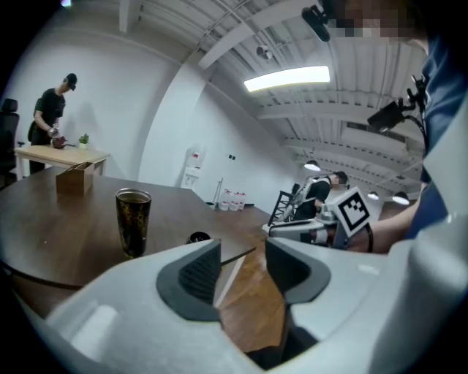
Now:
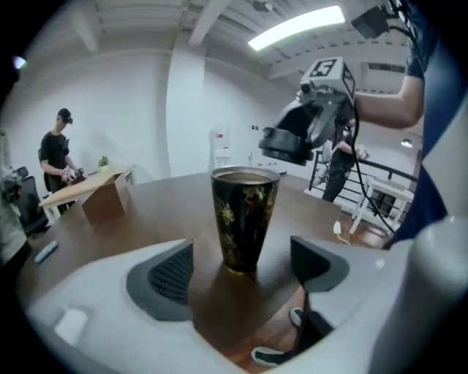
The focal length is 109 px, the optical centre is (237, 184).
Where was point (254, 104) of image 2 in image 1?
[237, 136]
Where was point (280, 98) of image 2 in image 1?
[263, 137]
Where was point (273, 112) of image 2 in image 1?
[253, 148]
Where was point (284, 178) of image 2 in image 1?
[249, 209]
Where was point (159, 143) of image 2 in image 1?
[138, 143]
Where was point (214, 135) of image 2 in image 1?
[190, 153]
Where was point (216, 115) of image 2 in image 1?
[199, 135]
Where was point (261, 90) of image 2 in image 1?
[248, 125]
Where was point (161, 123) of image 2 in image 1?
[147, 126]
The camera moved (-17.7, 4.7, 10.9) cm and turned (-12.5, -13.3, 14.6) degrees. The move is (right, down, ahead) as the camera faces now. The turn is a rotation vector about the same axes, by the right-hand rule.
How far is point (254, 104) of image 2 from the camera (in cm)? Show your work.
Match in image 1: (237, 136)
Lens distortion: too large to triangulate
Depth by eye ≈ 202.5 cm
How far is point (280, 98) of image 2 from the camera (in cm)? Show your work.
Match in image 1: (263, 137)
Lens distortion: too large to triangulate
Depth by eye ≈ 230.5 cm
